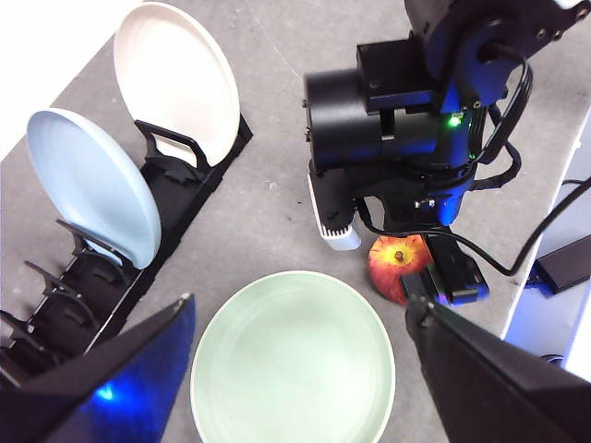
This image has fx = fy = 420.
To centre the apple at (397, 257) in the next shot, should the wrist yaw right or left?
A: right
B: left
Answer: A
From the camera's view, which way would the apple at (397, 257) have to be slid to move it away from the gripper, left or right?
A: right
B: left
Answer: A
